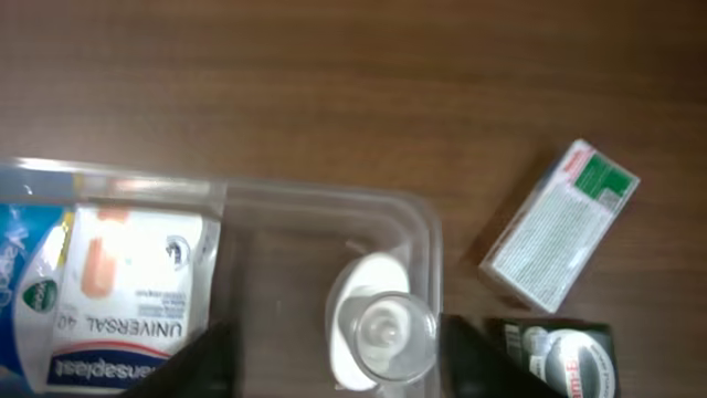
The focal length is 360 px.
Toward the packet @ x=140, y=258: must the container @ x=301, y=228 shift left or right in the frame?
left
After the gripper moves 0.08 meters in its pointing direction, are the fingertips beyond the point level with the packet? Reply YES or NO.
NO
